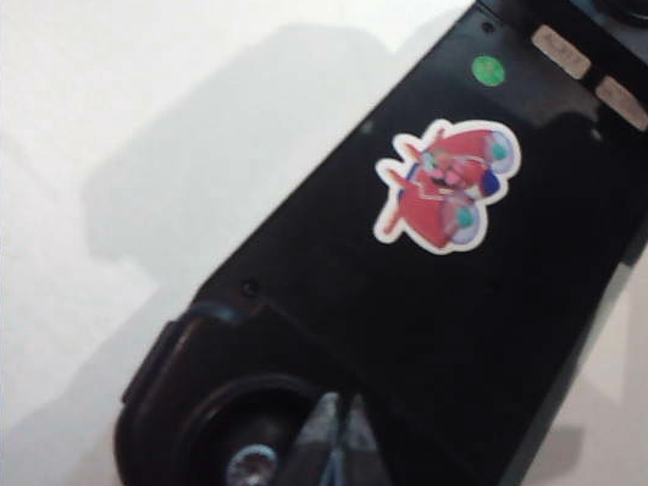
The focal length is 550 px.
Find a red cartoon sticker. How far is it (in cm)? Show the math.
Pixel: (454, 170)
Edges: (387, 184), (507, 189)
Size in pixels = sqrt((507 - 387)^2 + (189 - 184)^2) = 120 px
Physical size ≈ 3.3 cm
Distance from the camera = focal length * physical size / size in pixels = 550 * 3.3 / 120 = 15.1 cm
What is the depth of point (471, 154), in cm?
14.9
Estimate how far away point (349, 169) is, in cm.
13.8
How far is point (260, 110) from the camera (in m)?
0.165
